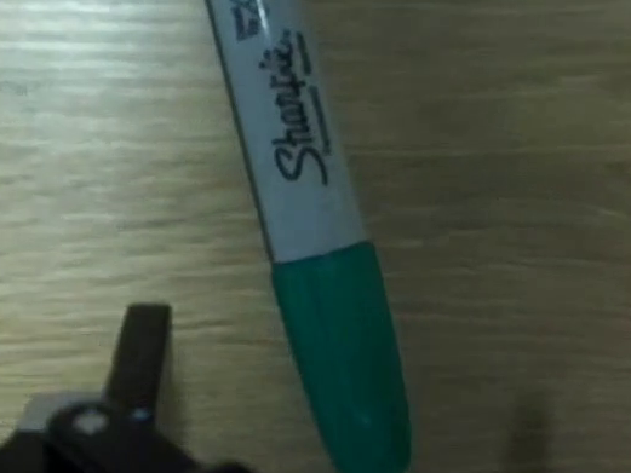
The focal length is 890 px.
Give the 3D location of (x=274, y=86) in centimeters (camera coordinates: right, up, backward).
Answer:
(-0.9, 3.1, -18.6)

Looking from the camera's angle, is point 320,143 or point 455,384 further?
point 455,384

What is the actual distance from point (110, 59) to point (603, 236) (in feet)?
0.395

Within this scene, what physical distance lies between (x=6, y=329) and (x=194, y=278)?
4.3 cm

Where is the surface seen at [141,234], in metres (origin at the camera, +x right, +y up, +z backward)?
(-0.039, 0.001, -0.196)

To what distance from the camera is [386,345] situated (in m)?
0.194

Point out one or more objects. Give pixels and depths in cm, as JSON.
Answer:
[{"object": "marker", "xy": [298, 139], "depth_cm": 18.6}]

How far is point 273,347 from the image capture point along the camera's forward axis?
7.94 inches

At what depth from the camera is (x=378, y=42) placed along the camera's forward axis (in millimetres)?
205

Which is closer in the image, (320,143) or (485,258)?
(320,143)

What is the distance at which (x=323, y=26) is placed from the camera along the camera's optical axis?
7.98 inches

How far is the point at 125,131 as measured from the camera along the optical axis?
0.640 ft

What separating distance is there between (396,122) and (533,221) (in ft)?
0.129

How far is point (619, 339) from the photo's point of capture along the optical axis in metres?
0.216

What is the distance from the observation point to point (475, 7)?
20.9 centimetres

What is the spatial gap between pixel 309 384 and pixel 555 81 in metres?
0.090

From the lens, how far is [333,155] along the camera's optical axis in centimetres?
19.0
